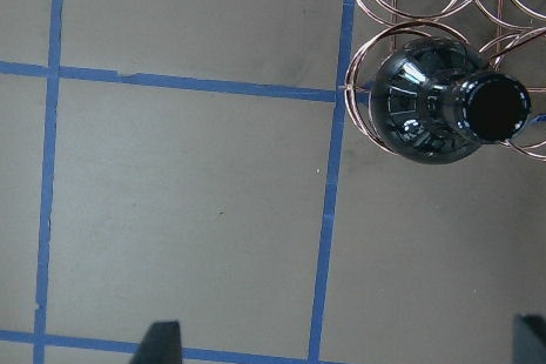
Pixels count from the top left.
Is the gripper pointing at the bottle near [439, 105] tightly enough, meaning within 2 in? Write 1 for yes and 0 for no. 0
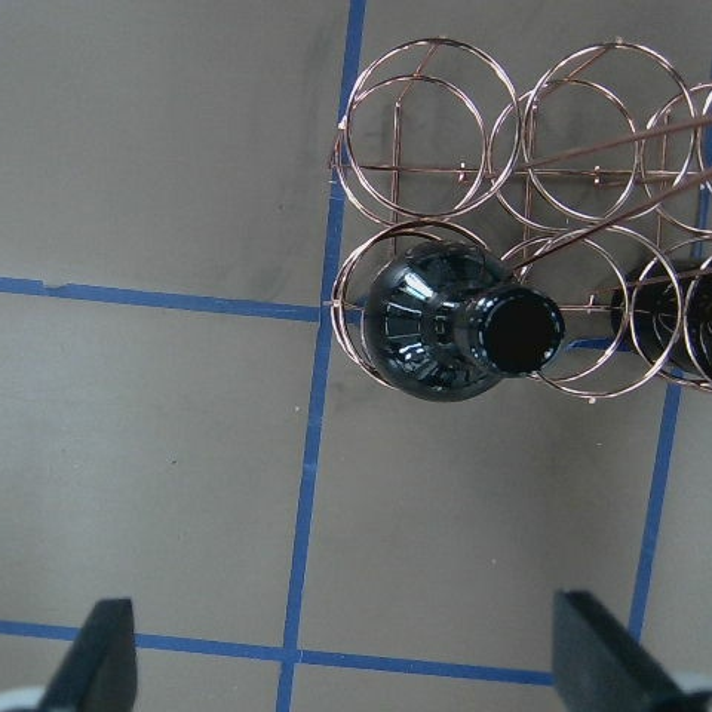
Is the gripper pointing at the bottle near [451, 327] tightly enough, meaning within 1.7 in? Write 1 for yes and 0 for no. 0
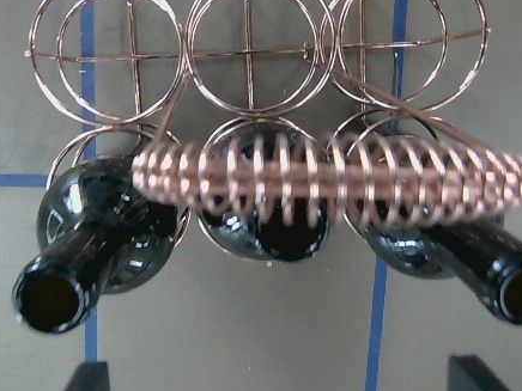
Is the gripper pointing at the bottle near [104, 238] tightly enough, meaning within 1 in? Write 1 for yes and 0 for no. 0
